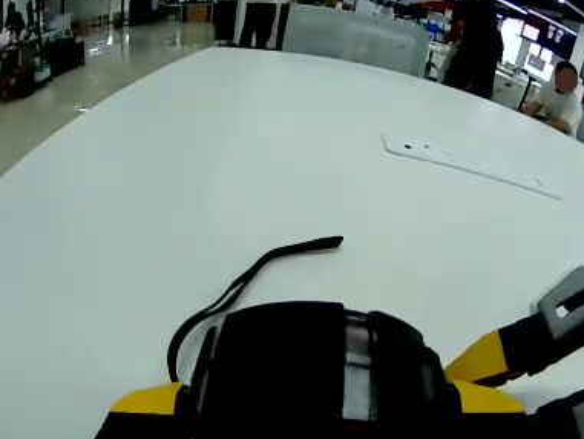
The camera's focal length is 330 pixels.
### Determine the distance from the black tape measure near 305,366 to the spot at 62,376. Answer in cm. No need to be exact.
15 cm

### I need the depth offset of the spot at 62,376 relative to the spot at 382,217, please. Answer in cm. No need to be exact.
-14 cm

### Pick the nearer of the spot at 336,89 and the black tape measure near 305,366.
the black tape measure near 305,366

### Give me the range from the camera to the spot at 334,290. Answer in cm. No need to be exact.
21 cm

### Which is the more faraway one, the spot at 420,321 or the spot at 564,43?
the spot at 564,43

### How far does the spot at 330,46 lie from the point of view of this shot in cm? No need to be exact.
91 cm

